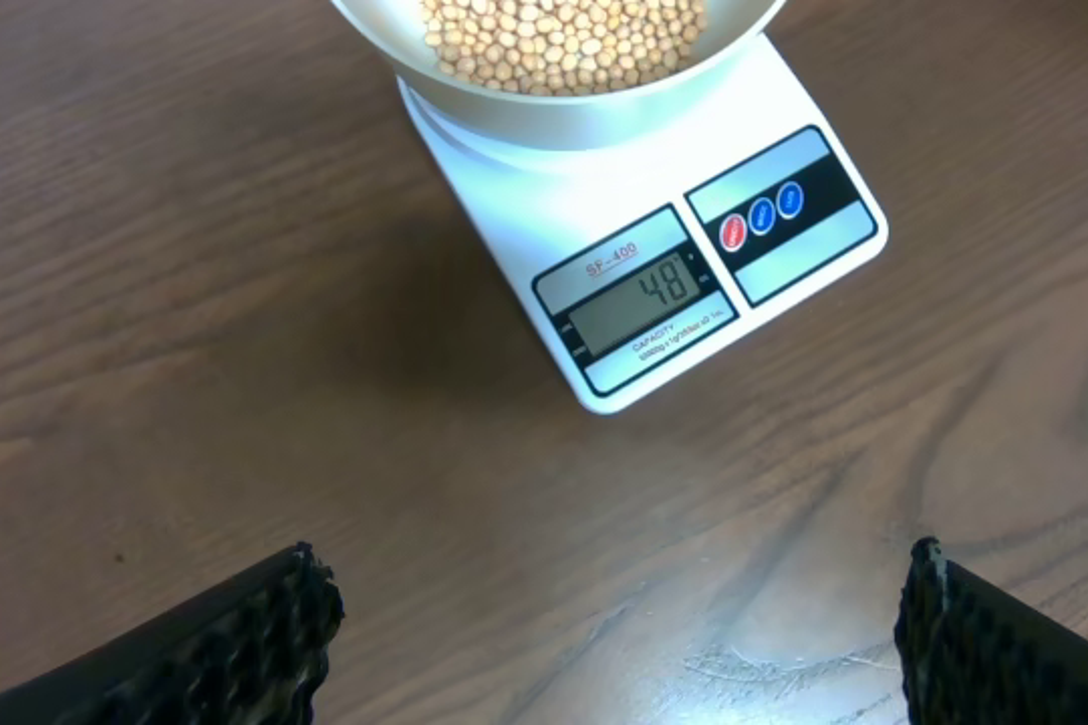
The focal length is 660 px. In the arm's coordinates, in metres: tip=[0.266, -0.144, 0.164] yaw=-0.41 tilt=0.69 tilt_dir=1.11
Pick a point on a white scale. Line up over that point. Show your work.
White scale: at (665, 234)
Going straight down, the gripper lands at: (601, 547)
Offset right in the image ≈ 0.024 m
Offset up in the image ≈ 0.126 m
Image right, in the arm's axes = (cos(yaw), sin(yaw)) = (cos(-0.41), sin(-0.41)) = (0.917, -0.399)
Image up, in the arm's axes = (-sin(yaw), cos(yaw)) = (0.399, 0.917)
Move = offset right × image right + offset up × image up = 0.024 × (0.917, -0.399) + 0.126 × (0.399, 0.917) = (0.072, 0.106) m
Target = tip + move = (0.266, -0.144) + (0.072, 0.106) = (0.338, -0.038) m
Distance to move = √(0.072² + 0.106²) = 0.128 m
Lined up before moving (within 0.02 m)? 0.128 ≥ 0.02, so no
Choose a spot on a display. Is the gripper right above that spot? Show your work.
Display: at (661, 288)
Going straight down, the gripper lands at: (601, 547)
Offset right in the image ≈ 0.023 m
Offset up in the image ≈ 0.104 m
Image right, in the arm's axes = (cos(yaw), sin(yaw)) = (cos(-0.41), sin(-0.41)) = (0.917, -0.399)
Image up, in the arm's axes = (-sin(yaw), cos(yaw)) = (0.399, 0.917)
Move = offset right × image right + offset up × image up = 0.023 × (0.917, -0.399) + 0.104 × (0.399, 0.917) = (0.063, 0.086) m
Target = tip + move = (0.266, -0.144) + (0.063, 0.086) = (0.329, -0.058) m
Distance to move = √(0.063² + 0.086²) = 0.107 m
Lined up (within 0.02 m)? 0.107 ≥ 0.02, so no
